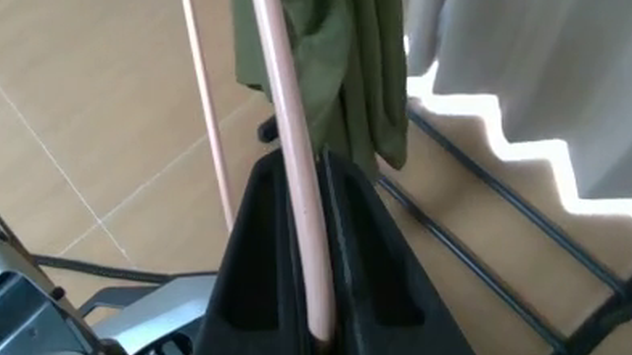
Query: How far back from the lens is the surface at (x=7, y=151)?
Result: 1.21 m
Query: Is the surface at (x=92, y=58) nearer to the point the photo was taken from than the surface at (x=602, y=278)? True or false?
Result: false
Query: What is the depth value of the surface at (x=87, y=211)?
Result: 1.13 m
